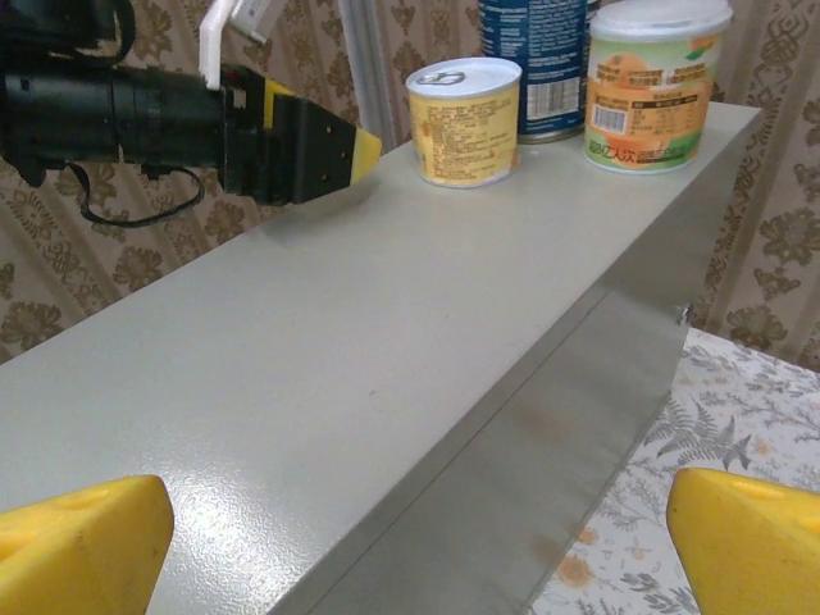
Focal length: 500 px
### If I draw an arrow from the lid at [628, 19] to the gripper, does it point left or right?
left

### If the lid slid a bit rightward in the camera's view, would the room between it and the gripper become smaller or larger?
larger

